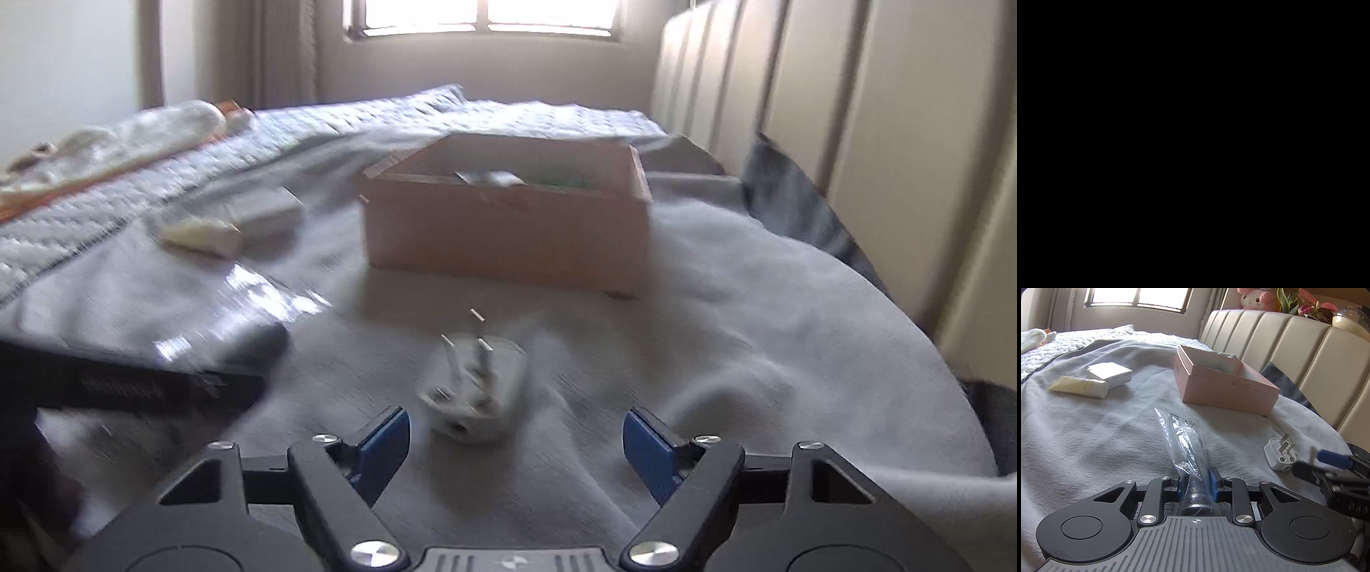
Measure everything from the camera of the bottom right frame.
1. Camera-to-cream headboard at (x=1293, y=349) range?
43 cm
2. Camera-to-grey blanket at (x=1087, y=440) range?
15 cm
3. Camera-to-point at (x=1244, y=396) range?
29 cm
4. Camera-to-point at (x=1220, y=386) range?
27 cm
5. Camera-to-point at (x=1276, y=470) range?
19 cm
6. Camera-to-point at (x=1094, y=324) range?
145 cm
